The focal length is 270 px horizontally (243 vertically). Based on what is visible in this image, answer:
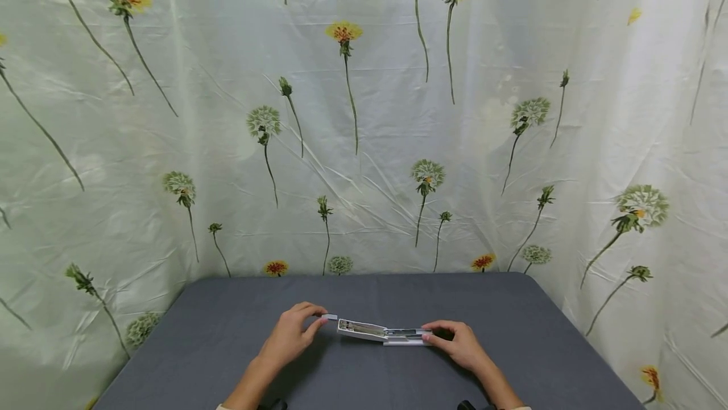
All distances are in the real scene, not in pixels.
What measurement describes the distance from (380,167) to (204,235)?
517 mm

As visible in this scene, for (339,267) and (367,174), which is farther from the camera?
(339,267)

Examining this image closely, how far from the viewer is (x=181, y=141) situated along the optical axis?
598mm

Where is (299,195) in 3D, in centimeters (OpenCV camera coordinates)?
(-17.6, -2.9, 68.6)

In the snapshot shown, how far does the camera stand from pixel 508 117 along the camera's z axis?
0.621 meters

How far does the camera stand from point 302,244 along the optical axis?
762 mm

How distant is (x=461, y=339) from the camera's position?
0.541 metres

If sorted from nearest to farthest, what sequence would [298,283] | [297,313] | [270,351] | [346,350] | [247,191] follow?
1. [270,351]
2. [297,313]
3. [346,350]
4. [247,191]
5. [298,283]

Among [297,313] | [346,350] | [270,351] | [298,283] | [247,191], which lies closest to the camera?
[270,351]

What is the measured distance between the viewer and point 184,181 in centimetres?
64.9

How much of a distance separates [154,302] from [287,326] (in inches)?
15.45

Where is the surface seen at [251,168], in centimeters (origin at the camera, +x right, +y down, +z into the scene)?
(-28.4, -10.0, 64.9)

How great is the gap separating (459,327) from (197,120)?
2.447 feet

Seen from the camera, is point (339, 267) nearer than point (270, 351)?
No

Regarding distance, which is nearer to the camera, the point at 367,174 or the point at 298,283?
the point at 367,174

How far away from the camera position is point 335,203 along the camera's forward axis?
0.702 meters

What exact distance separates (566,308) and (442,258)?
320mm

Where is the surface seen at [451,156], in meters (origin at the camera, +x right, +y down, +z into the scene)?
(0.202, -0.129, 0.639)

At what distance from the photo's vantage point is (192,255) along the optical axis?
0.744 m

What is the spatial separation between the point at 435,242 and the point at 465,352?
0.317 metres

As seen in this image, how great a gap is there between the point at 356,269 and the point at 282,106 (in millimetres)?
526

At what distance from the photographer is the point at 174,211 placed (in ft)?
2.214

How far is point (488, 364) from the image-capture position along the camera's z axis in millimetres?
488
